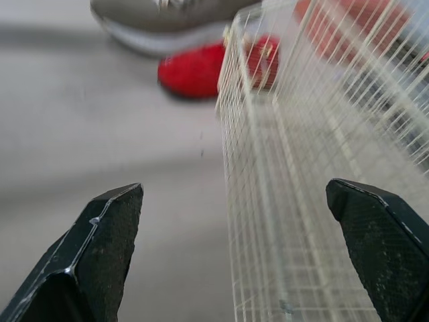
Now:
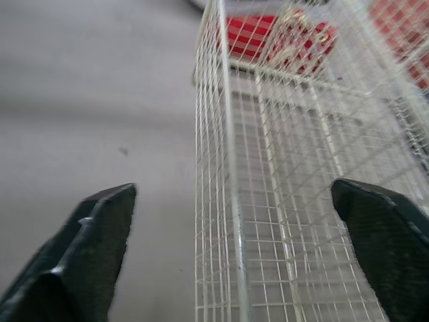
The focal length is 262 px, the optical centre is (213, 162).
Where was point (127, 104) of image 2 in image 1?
[108, 171]
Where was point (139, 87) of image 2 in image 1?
[115, 150]
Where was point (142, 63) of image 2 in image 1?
[110, 125]
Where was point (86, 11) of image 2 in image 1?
[39, 90]
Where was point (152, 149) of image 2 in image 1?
[147, 208]
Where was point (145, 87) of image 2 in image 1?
[121, 148]
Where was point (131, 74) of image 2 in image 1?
[103, 139]
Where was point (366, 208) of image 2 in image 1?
on the gripper
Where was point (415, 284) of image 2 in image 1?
on the gripper
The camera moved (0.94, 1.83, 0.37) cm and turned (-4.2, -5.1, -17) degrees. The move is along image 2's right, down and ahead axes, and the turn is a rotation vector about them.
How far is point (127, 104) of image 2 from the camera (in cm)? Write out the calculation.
Match in image 1: (108, 171)
Lens distortion: small
Without the rotation = (108, 171) rotated by (4.2, 5.1, 17) degrees = (138, 125)
Parallax in y = 125 - 104 = 21 px
Pixels from centre = 125 - 162 = -37 px
Depth = (focal length * move down - pixels from centre * move ahead) / parallax = (262 * 1.83 - (-37) * 0.37) / 21 = (479.46 - (-13.69)) / 21 = 493.15 / 21 = 23.5 cm
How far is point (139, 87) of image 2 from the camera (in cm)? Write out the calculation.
Match in image 1: (115, 150)
Lens distortion: small
Without the rotation = (115, 150) rotated by (4.2, 5.1, 17) degrees = (150, 107)
Parallax in y = 107 - 87 = 20 px
Pixels from centre = 107 - 162 = -55 px
Depth = (focal length * move down - pixels from centre * move ahead) / parallax = (262 * 1.83 - (-55) * 0.37) / 20 = (479.46 - (-20.35)) / 20 = 499.81 / 20 = 25.0 cm
